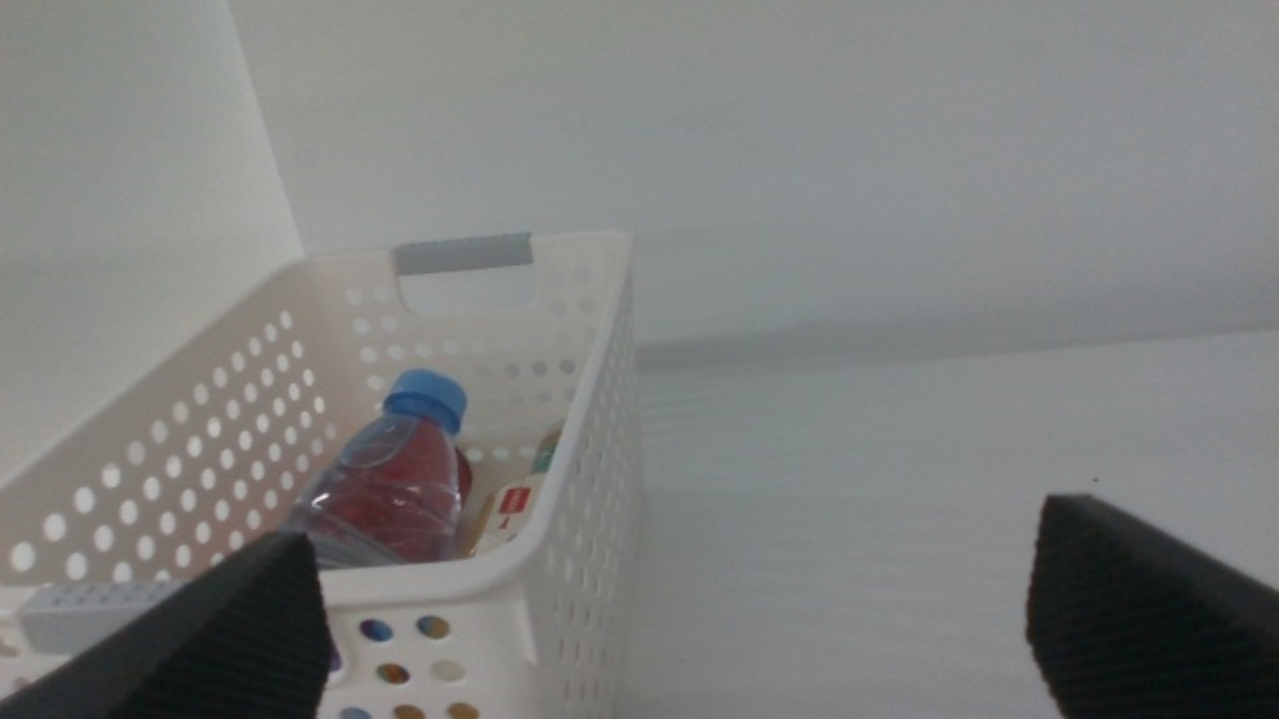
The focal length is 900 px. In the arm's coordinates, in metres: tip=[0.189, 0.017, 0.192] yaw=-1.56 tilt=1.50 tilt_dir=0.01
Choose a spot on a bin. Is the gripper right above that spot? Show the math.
Bin: at (580, 400)
Spot straight below the gripper: below the image
Offset right in the image: about -0.027 m
Offset up in the image: about 0.150 m
Image right, in the arm's axes = (cos(yaw), sin(yaw)) = (cos(-1.56), sin(-1.56)) = (0.011, -1.000)
Image up, in the arm's axes = (-sin(yaw), cos(yaw)) = (1.000, 0.011)
Move = offset right * image right + offset up * image up = -0.027 * (0.011, -1.000) + 0.150 * (1.000, 0.011) = (0.150, 0.029) m
New position = tip + move = (0.189, 0.017) + (0.150, 0.029) = (0.339, 0.046) m
Distance to move = sqrt(0.150^2 + 0.029^2) = 0.153 m
Lined up (within 0.02 m)? 0.153 >= 0.02, so no
